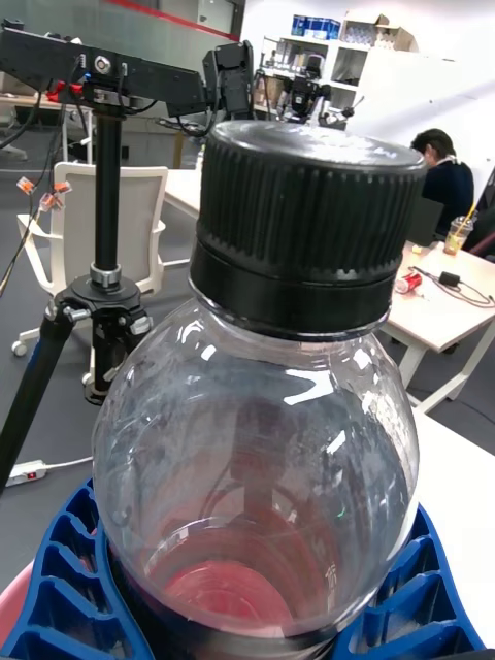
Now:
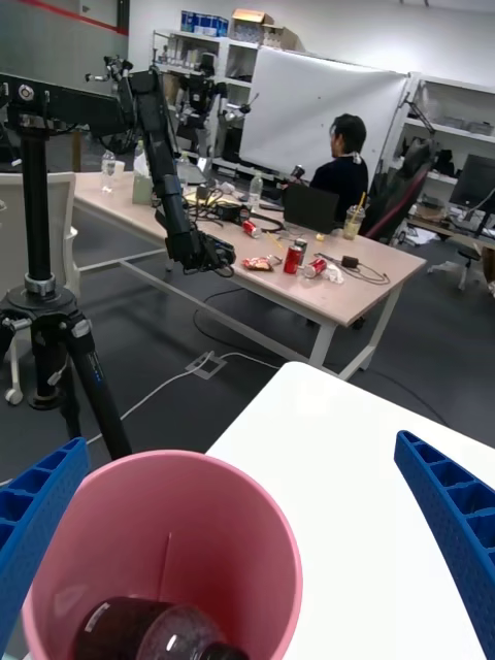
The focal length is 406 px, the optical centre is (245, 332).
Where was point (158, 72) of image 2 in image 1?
[249, 45]
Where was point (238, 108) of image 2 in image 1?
[341, 112]
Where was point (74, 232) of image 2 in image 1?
[162, 226]
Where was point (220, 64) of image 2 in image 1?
[327, 67]
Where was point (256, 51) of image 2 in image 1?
[366, 53]
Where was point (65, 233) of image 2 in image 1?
[153, 227]
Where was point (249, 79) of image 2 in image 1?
[355, 83]
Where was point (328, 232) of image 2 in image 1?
[427, 244]
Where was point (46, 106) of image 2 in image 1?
[122, 80]
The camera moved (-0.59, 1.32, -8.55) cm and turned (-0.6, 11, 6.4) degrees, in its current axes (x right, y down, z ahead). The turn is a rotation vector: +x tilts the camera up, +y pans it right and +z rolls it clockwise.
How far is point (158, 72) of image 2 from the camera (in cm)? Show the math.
Match in image 1: (249, 45)
Lens distortion: small
With the camera's turn undone = (249, 45) rotated by (0.6, -11, -6.4) degrees = (136, 37)
Shift in y = 37 − 72 = -35 px
Pixels from centre = 37 − 332 = -295 px
Depth = (focal length × move down − pixels from centre × move ahead) / shift = (406 × 1.32 − (-295) × (-8.55)) / (-35) = (535.92 − 2522.25) / (-35) = -1986.33 / (-35) = 56.8 cm
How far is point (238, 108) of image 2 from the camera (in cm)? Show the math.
Match in image 1: (341, 112)
Lens distortion: small
With the camera's turn undone = (341, 112) rotated by (0.6, -11, -6.4) degrees = (237, 106)
Shift in y = 106 − 108 = -2 px, too small to triangulate
Estimated depth ≈ 473.5 cm
